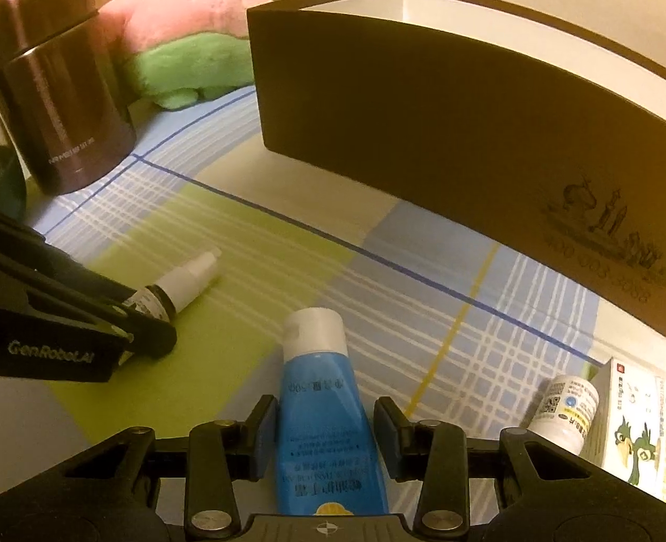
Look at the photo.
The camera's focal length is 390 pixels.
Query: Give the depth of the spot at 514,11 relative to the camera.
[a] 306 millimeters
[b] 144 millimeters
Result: a
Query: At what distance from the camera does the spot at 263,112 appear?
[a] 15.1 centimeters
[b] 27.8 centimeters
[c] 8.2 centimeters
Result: b
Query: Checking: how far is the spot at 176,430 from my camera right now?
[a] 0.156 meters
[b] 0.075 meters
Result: a
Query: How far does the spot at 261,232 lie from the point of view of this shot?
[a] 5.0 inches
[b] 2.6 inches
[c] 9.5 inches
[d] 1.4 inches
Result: c
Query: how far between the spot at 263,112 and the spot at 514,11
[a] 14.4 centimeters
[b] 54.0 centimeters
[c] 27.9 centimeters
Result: c
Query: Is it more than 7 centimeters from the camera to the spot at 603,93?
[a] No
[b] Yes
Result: b
